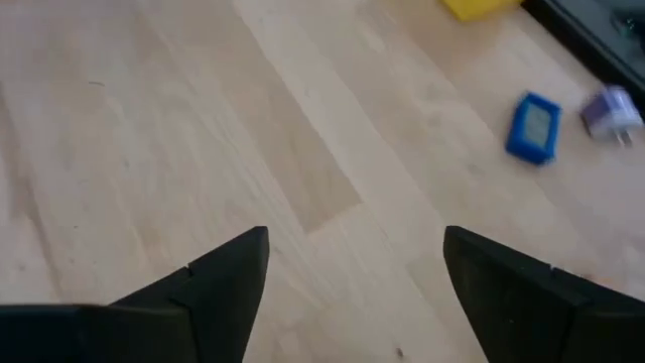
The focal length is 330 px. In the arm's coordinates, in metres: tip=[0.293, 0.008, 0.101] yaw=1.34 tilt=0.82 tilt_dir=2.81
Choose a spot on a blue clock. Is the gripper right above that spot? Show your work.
Blue clock: at (531, 140)
Where the gripper would land: (323, 285)
Error right in the image ≈ 0.172 m
Error up in the image ≈ 0.116 m
Image right, in the arm's axes = (cos(yaw), sin(yaw)) = (cos(1.34), sin(1.34)) = (0.229, 0.973)
Image up, in the arm's axes = (-sin(yaw), cos(yaw)) = (-0.973, 0.229)
Move = error right × image right + error up × image up = 0.172 × (0.229, 0.973) + 0.116 × (-0.973, 0.229) = (-0.073, 0.194) m
Target = tip + move = (0.293, 0.008) + (-0.073, 0.194) = (0.220, 0.202) m
Distance to move = √((-0.073)² + 0.194²) = 0.207 m
Lined up (within 0.02 m)? 0.207 ≥ 0.02, so no
